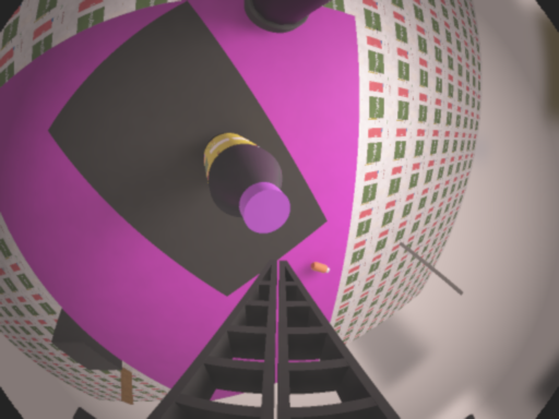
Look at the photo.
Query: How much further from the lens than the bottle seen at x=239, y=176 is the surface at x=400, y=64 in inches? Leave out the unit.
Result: 43.1
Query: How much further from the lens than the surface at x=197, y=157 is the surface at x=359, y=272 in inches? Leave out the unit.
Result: 79.9
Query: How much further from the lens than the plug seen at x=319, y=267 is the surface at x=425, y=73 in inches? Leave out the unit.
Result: 37.0
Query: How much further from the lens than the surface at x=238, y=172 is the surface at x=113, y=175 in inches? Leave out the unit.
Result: 2.8
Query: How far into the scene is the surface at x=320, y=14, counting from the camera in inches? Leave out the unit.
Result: 8.2
